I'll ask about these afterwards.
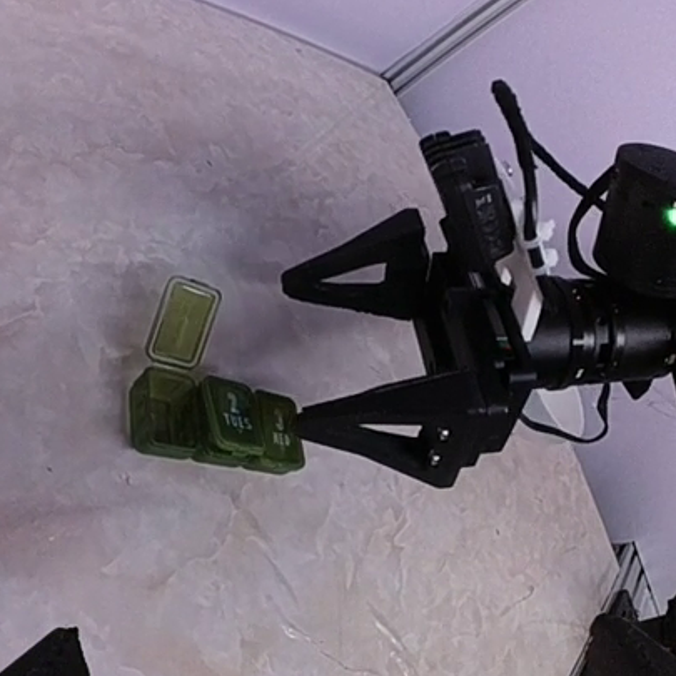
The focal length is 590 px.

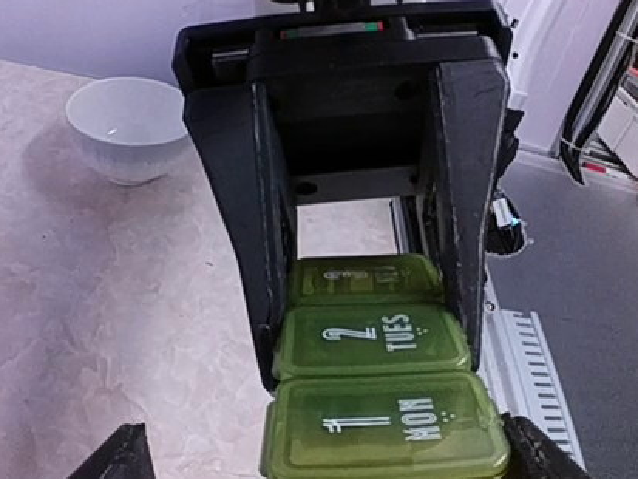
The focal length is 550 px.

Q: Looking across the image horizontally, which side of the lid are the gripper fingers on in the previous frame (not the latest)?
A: Right.
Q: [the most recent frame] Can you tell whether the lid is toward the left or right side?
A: Right.
